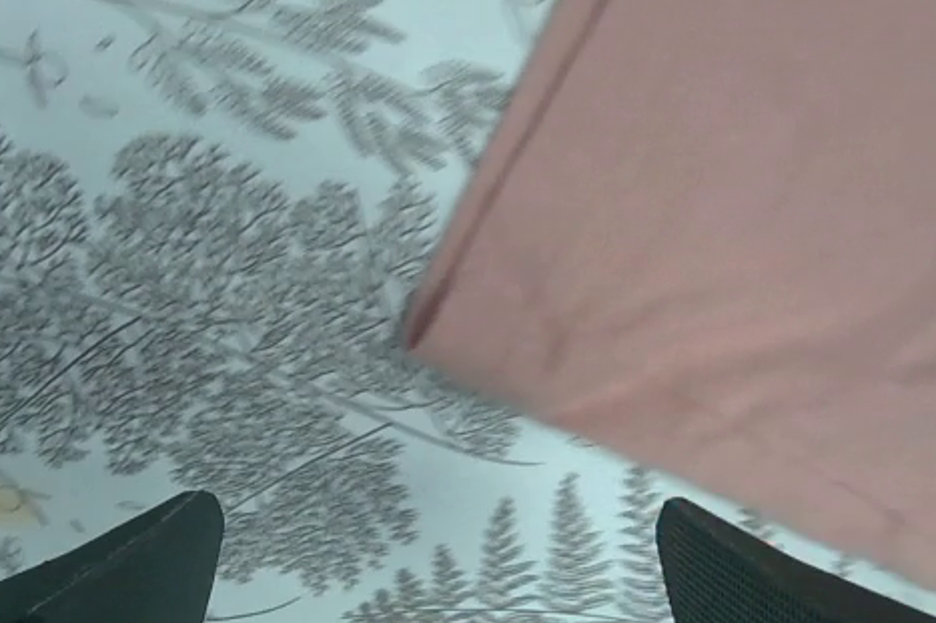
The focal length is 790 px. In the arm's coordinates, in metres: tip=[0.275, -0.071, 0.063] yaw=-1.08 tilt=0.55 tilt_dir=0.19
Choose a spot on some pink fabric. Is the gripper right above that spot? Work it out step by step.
Pink fabric: pixel (768, 247)
Going straight down, the gripper lands at: (401, 429)
Error right in the picture ~ 0.087 m
Error up in the picture ~ 0.043 m
Picture right, in the arm's axes = (cos(yaw), sin(yaw)) = (cos(-1.08), sin(-1.08)) = (0.471, -0.882)
Picture up, in the arm's axes = (-sin(yaw), cos(yaw)) = (0.882, 0.471)
Move = error right * picture right + error up * picture up = 0.087 * (0.471, -0.882) + 0.043 * (0.882, 0.471) = (0.079, -0.056) m
New position = tip + move = (0.275, -0.071) + (0.079, -0.056) = (0.354, -0.127) m
Distance to move = sqrt(0.079**2 + (-0.056)**2) = 0.097 m
Lined up (within 0.02 m)? 0.097 >= 0.02, so no
